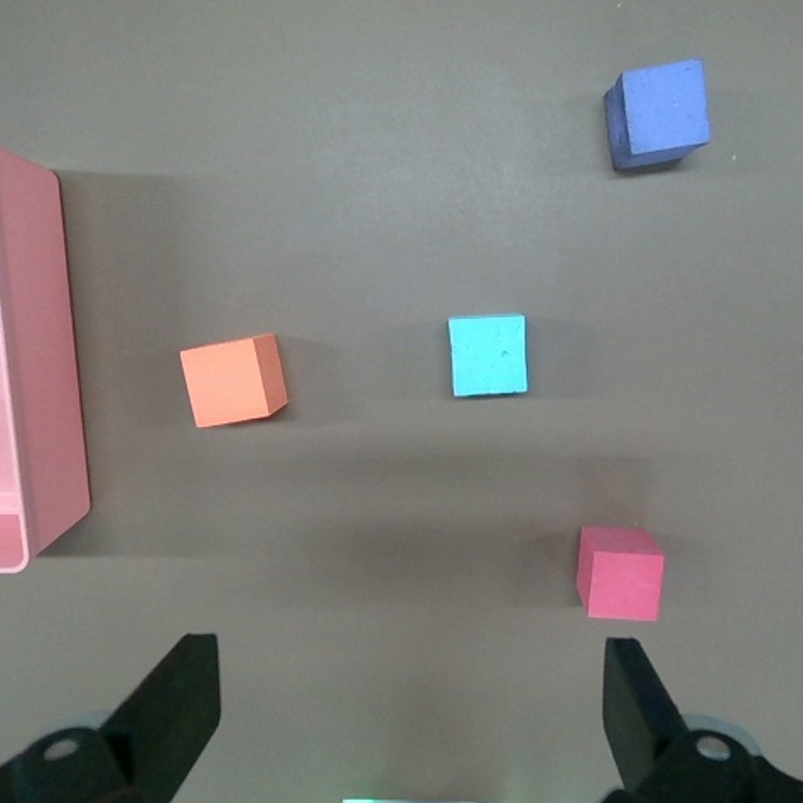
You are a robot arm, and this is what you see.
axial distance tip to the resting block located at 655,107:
330 millimetres
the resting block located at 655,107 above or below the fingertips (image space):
above
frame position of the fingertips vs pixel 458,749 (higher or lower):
higher
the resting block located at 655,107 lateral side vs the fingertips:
right
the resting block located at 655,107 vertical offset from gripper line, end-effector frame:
250 millimetres up
